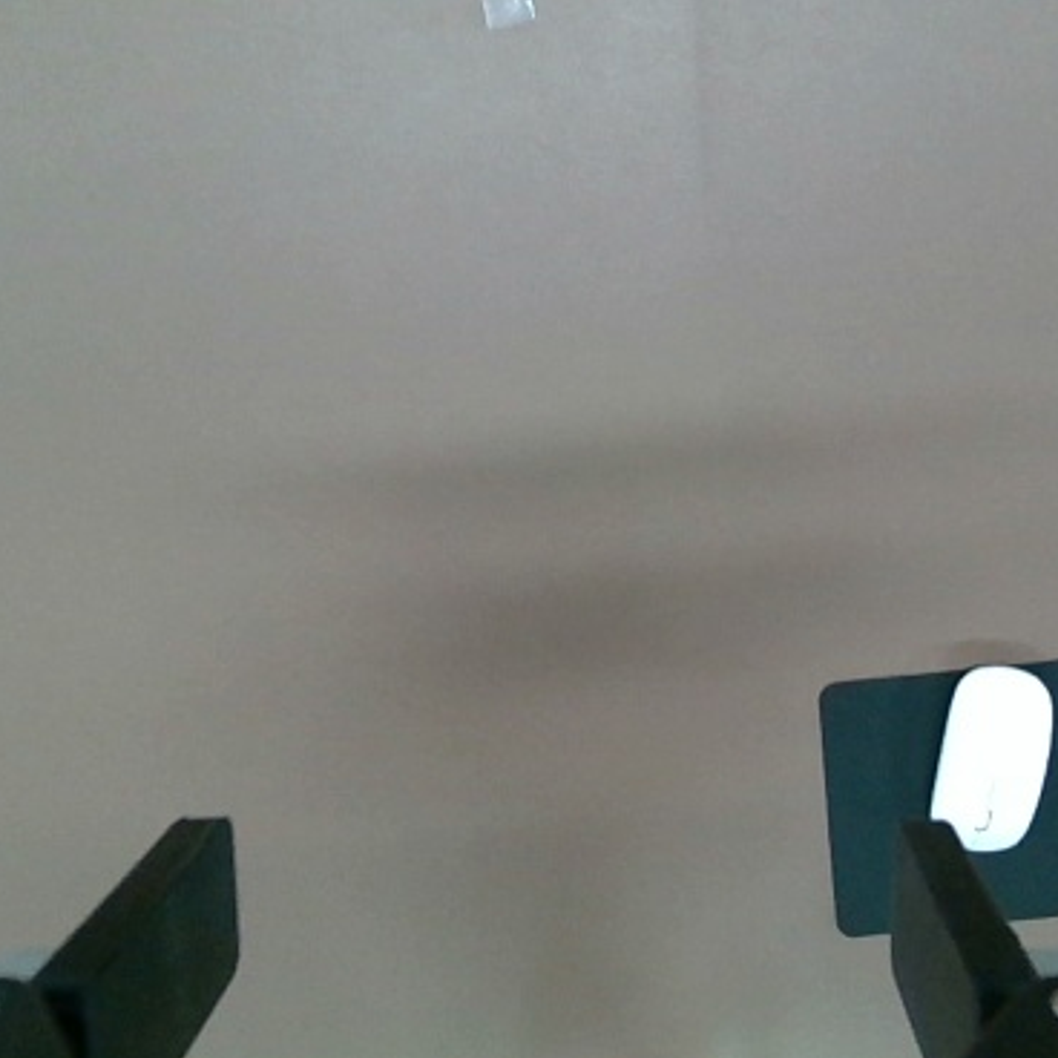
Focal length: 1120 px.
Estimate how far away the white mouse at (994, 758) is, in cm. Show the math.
True size ≈ 5.9 cm
Endpoints: (941, 747), (1045, 770)
Size in the image = sqrt((1045 - 941)^2 + (770 - 747)^2) = 107 px
Distance from the camera = focal length * true size / size in the image = 1120 * 5.9 / 107 = 61.8 cm
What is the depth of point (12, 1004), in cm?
10.6
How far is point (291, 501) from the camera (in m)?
0.601
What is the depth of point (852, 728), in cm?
62.6
